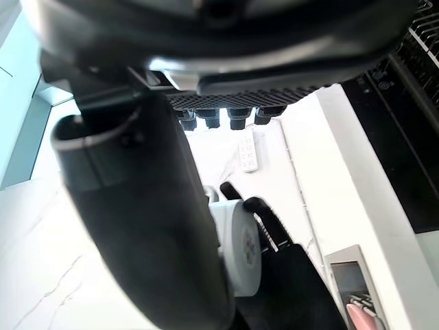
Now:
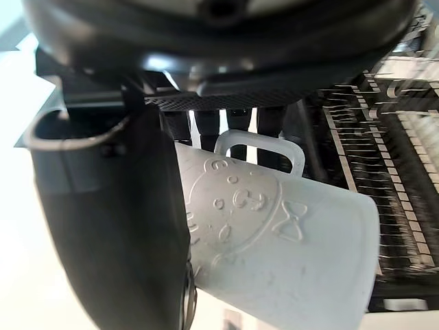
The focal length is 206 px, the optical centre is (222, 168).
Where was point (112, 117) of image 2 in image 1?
on the gripper
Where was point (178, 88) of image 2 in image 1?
on the gripper
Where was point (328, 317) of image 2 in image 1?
out of view
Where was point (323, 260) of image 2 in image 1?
out of view
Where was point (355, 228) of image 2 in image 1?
out of view
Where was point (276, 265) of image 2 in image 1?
out of view
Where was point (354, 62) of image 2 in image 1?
on the gripper
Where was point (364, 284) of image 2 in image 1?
out of view
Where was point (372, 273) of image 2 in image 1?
out of view
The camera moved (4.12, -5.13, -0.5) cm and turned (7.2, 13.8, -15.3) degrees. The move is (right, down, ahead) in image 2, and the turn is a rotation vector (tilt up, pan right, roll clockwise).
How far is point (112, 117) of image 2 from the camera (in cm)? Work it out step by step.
Same point in image 1: it moves with the camera, so can't triangulate
Depth ≈ 5.0 cm
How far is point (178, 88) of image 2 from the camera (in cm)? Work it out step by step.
Same point in image 1: it moves with the camera, so can't triangulate
Depth ≈ 6.3 cm
